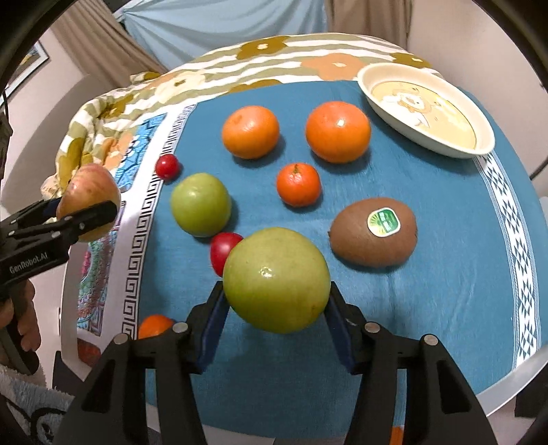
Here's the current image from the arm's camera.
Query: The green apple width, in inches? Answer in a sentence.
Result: The green apple measures 1.9 inches across.
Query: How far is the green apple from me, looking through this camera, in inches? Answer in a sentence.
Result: The camera is separated from the green apple by 3.3 inches.
